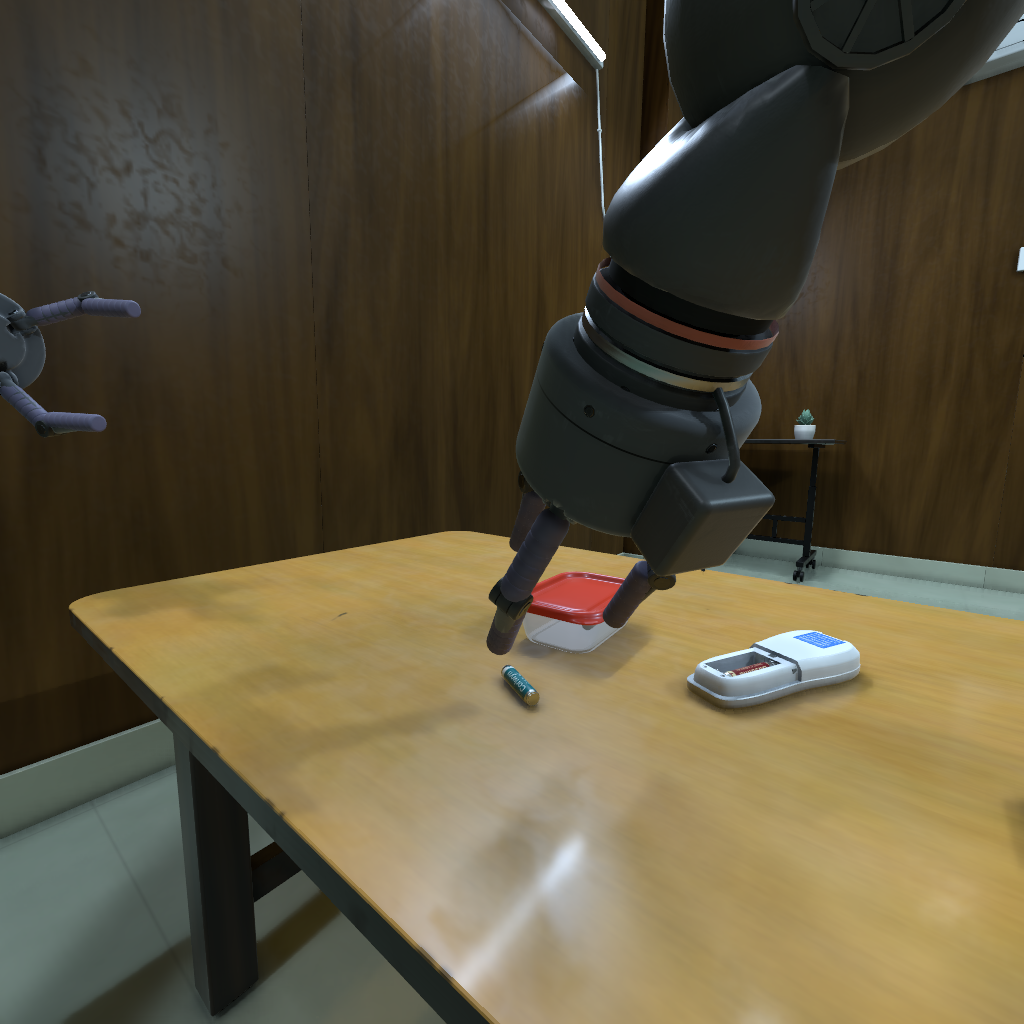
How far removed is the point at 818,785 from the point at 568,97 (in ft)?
6.870

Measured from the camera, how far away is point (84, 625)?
1.513ft

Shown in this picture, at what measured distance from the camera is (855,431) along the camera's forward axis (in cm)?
236.7

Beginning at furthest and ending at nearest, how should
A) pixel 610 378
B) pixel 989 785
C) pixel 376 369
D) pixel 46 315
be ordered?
pixel 376 369 → pixel 46 315 → pixel 989 785 → pixel 610 378

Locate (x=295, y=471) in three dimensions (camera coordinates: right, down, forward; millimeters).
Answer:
(-460, -86, 1045)

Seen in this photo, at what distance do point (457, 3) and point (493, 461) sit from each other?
1184 millimetres

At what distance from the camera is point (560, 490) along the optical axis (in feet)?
0.599

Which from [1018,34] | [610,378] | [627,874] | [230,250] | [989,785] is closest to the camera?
[610,378]

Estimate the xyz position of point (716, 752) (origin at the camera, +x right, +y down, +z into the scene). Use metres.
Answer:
(0.115, 0.135, 0.276)

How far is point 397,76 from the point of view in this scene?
3.765 ft

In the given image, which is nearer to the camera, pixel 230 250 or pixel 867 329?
pixel 230 250

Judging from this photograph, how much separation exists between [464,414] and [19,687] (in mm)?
1062

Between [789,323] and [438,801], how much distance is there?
9.500ft

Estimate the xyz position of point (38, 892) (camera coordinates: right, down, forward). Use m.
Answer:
(-0.625, 0.503, 0.649)

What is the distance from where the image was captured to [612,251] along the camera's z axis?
145 millimetres

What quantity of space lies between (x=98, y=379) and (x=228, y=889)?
75.3cm

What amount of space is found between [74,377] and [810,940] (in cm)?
103.8

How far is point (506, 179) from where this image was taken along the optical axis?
1466mm

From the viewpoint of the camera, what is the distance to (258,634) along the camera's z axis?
43.8cm

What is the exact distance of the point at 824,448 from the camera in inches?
96.57

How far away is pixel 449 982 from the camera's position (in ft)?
0.517

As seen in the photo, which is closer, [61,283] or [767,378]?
[61,283]

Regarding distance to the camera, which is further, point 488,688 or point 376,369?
point 376,369
